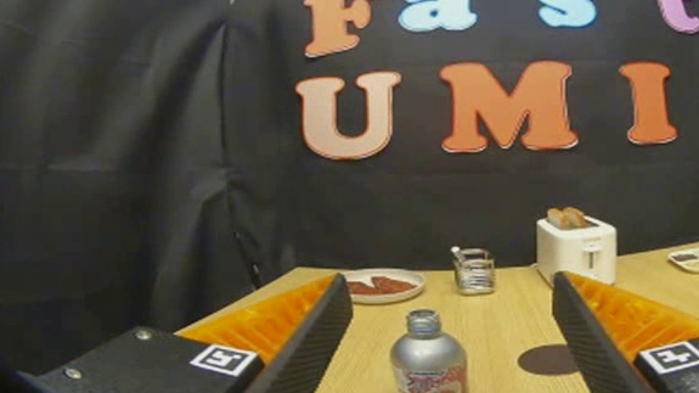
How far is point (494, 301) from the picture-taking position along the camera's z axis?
0.723 metres

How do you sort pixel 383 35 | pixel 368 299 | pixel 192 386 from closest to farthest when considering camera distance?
1. pixel 192 386
2. pixel 368 299
3. pixel 383 35

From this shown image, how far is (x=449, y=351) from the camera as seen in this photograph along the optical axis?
1.089 feet

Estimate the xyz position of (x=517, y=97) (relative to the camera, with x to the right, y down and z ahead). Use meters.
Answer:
(0.436, -0.293, 0.946)

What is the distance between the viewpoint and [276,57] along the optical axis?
1.178 metres

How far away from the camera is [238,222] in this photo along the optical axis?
1.232 m

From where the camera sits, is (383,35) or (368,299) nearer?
(368,299)

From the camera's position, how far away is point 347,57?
1105mm

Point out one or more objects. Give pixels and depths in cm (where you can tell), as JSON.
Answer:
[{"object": "dark round coaster", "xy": [547, 358], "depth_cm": 45.6}, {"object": "plate", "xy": [382, 285], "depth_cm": 85.0}, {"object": "white toaster", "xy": [575, 248], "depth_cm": 64.6}, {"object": "small silver bottle", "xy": [428, 368], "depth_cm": 32.7}, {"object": "clear glass cup", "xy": [474, 269]}]

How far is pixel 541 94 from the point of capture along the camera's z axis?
3.021ft

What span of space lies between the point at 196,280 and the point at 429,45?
1.028 meters

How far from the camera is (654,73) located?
79.1cm

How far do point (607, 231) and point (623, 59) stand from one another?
596 millimetres

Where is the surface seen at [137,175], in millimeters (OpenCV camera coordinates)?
(-575, -39, 964)

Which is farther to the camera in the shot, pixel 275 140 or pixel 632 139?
pixel 275 140

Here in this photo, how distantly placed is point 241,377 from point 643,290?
82.1 centimetres

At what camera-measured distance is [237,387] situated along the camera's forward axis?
80 mm

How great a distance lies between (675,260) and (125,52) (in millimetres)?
1484
